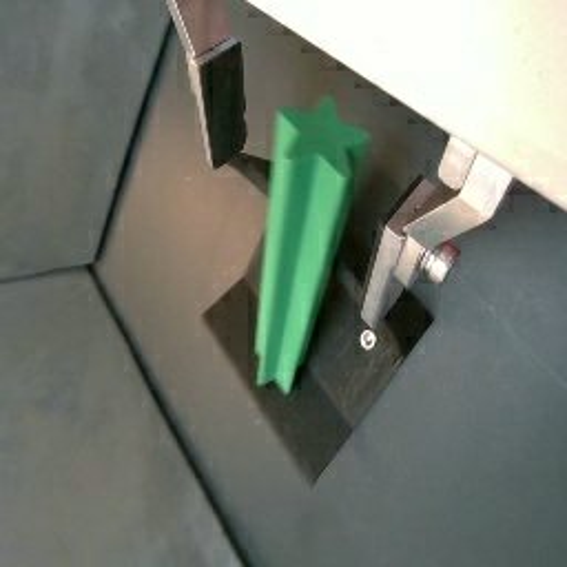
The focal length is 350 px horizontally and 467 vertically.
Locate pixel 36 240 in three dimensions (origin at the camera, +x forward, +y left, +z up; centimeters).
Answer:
(38.1, 26.8, 3.6)

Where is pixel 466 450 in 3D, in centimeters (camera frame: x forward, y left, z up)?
(20.3, -11.2, -7.5)

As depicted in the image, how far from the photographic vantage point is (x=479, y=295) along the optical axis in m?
0.194

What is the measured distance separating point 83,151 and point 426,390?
0.349m

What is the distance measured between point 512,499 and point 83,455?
350mm

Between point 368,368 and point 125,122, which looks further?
point 125,122

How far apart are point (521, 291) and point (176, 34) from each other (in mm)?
304

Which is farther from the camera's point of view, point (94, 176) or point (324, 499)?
point (94, 176)

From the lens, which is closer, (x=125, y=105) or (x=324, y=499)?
(x=324, y=499)

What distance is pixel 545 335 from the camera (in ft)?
0.587

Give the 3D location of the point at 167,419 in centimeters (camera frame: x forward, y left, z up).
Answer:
(35.2, 11.2, -10.4)

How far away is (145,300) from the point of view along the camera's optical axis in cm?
35.9

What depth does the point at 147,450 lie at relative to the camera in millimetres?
331

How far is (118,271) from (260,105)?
220mm

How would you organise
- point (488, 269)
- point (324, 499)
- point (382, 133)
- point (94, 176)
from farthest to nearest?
point (94, 176)
point (324, 499)
point (382, 133)
point (488, 269)

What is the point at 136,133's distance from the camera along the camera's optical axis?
1.136 feet

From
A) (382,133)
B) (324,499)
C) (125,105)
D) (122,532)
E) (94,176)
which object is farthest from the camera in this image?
(94,176)

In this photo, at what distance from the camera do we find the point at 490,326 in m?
0.192

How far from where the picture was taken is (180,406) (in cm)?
33.9

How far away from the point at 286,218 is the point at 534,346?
14.7 centimetres

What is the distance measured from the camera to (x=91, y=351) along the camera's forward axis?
0.369 m

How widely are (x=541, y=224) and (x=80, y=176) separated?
0.387 meters

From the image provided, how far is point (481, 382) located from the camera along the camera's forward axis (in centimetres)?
19.6
